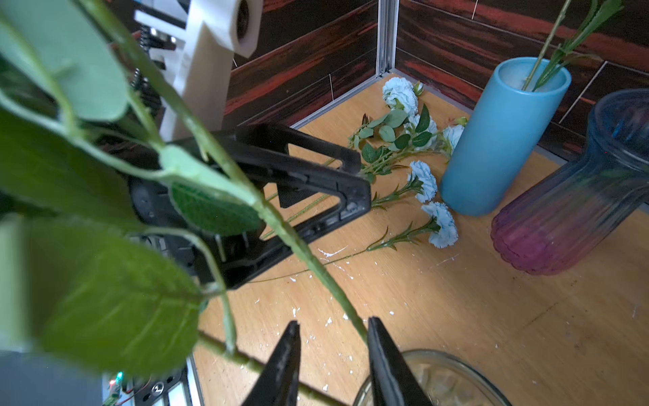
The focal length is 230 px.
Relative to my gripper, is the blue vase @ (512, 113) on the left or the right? From what I can see, right.
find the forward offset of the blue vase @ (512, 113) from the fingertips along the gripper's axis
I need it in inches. The blue vase @ (512, 113) is 8.7 inches ahead.
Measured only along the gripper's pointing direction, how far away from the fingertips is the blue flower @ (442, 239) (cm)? Approximately 23.6 centimeters.
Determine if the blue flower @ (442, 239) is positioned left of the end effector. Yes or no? No.
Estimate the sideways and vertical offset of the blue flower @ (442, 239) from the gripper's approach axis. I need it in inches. It's 7.0 inches to the right and 4.8 inches down in the gripper's frame.
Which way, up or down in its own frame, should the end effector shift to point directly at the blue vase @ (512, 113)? In the gripper's own frame, the vertical direction toward the blue vase @ (512, 113) is up.
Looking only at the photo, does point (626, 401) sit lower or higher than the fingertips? Point (626, 401) is lower in the photo.
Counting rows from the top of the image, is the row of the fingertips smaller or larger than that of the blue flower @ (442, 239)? The row number is larger for the fingertips.
